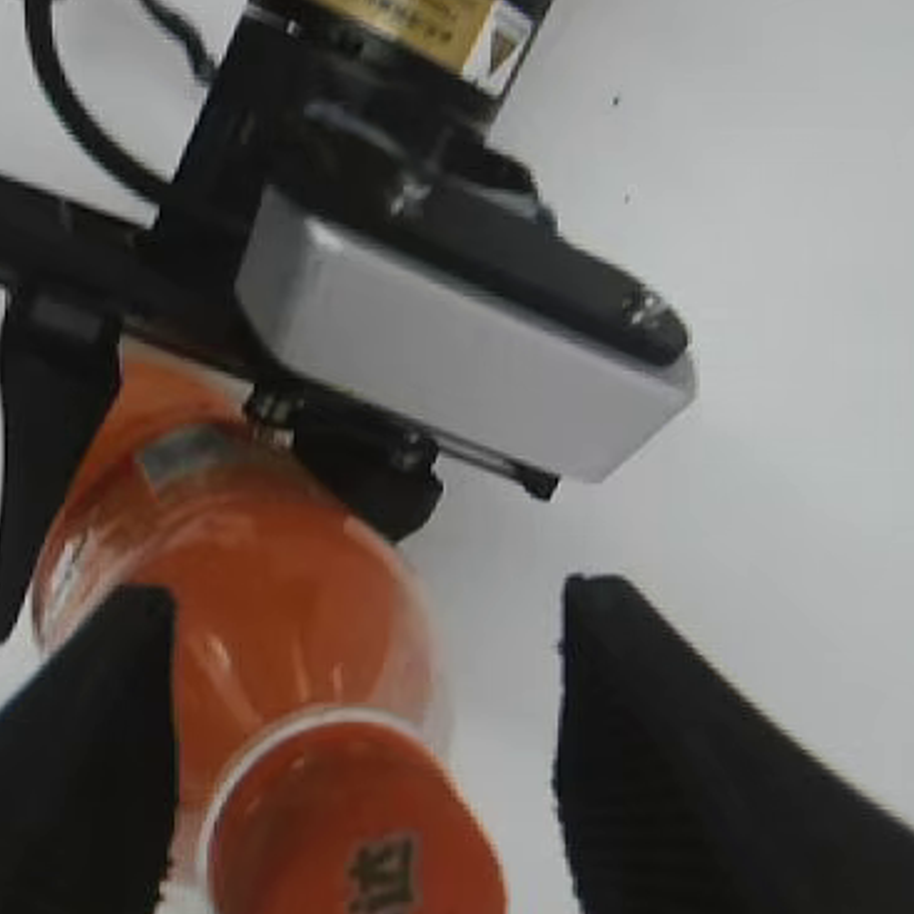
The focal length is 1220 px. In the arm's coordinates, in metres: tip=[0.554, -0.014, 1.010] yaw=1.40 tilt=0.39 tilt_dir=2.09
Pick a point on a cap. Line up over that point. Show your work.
Cap: at (357, 885)
Where the gripper would land: (152, 422)
Offset right in the picture ≈ -0.005 m (as if seen from straight overhead; perspective puts the point's pixel right of the landing spot)
Offset up in the picture ≈ -0.016 m
Picture right, in the arm's axes = (cos(yaw), sin(yaw)) = (cos(1.40), sin(1.40)) = (0.170, 0.985)
Picture up, in the arm's axes = (-sin(yaw), cos(yaw)) = (-0.985, 0.170)
Move = offset right × picture right + offset up × picture up = -0.005 × (0.170, 0.985) + (-0.016) × (-0.985, 0.170) = (0.015, -0.008) m
New position = tip + move = (0.554, -0.014) + (0.015, -0.008) = (0.569, -0.022) m
Length of the move = √(0.015² + (-0.008)²) = 0.017 m
Lined up already (within 0.02 m)? 0.017 < 0.02, so yes
